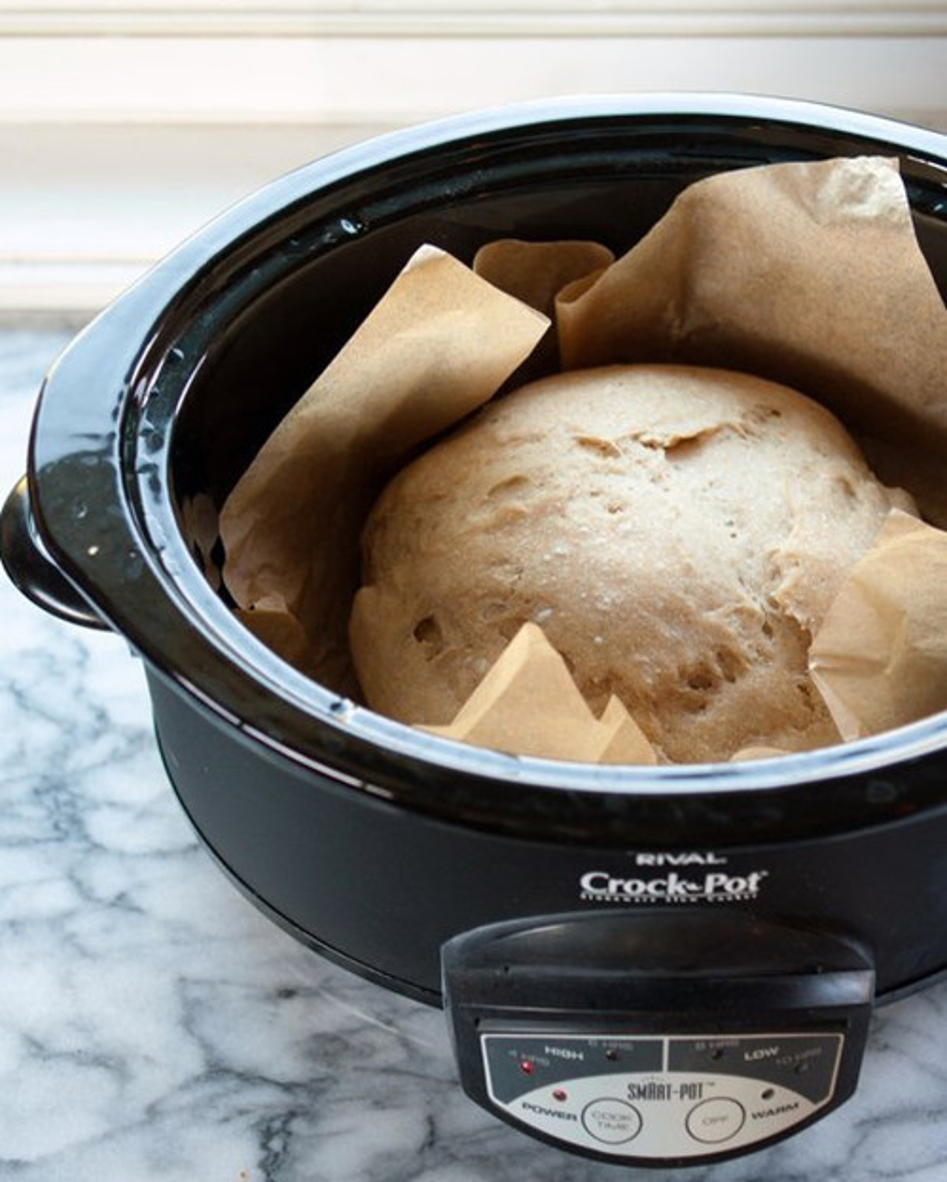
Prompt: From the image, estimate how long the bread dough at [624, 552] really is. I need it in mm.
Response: 181

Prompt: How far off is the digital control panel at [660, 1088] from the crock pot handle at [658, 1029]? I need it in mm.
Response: 34

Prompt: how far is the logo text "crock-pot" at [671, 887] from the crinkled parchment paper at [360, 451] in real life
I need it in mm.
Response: 252

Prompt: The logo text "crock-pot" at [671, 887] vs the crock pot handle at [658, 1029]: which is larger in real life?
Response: crock pot handle

